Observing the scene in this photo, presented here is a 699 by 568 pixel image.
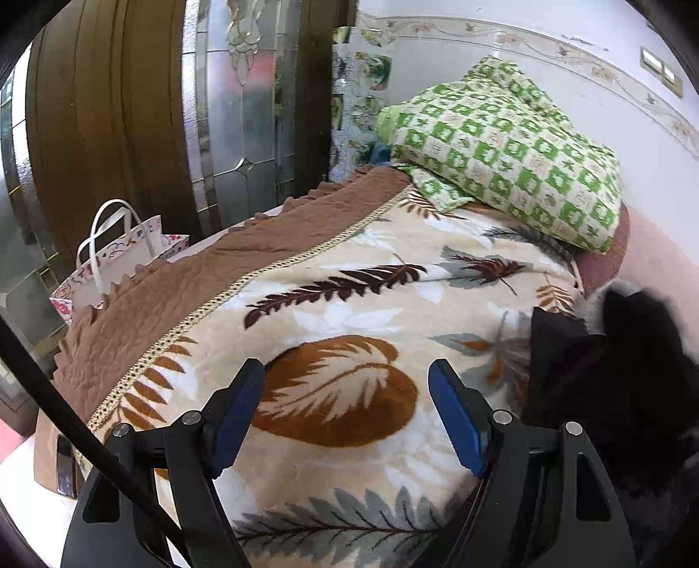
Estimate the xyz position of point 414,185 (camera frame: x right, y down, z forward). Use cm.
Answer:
(14.3, -23.0, 53.8)

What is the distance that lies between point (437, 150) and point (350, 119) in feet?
1.29

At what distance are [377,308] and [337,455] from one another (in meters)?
0.17

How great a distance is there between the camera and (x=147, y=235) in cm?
45.0

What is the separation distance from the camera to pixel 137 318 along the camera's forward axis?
0.780 ft

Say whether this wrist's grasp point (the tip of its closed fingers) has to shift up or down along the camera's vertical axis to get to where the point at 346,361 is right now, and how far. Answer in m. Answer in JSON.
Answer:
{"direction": "down", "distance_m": 0.024}

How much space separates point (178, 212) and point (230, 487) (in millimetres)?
704

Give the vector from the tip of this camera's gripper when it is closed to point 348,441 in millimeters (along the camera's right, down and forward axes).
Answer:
(1, 78, 49)

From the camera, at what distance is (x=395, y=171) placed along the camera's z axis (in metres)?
0.55

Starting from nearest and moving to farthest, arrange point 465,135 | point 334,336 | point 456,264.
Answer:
1. point 334,336
2. point 456,264
3. point 465,135

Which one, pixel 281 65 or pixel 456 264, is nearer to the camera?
pixel 456 264

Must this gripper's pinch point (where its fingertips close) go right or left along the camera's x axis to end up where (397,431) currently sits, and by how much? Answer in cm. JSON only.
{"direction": "right", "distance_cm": 3.9}

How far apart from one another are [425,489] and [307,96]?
0.96 metres

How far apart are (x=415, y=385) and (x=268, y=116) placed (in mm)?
821

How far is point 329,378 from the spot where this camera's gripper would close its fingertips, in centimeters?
9.0

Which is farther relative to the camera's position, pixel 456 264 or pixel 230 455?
pixel 456 264

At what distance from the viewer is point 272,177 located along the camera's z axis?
0.81 meters

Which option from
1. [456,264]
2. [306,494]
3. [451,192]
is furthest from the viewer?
[451,192]

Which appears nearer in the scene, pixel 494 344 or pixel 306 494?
pixel 306 494

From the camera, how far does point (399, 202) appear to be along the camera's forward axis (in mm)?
498

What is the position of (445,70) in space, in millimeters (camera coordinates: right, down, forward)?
(309, -705, 596)

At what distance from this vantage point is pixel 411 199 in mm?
513

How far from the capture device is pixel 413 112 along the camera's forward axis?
0.46 m

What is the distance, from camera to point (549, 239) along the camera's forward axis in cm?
43.5

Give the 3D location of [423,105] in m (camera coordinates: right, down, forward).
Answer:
(0.159, -0.395, 0.455)

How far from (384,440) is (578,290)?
49.5cm

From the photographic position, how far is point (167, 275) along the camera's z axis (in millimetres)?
281
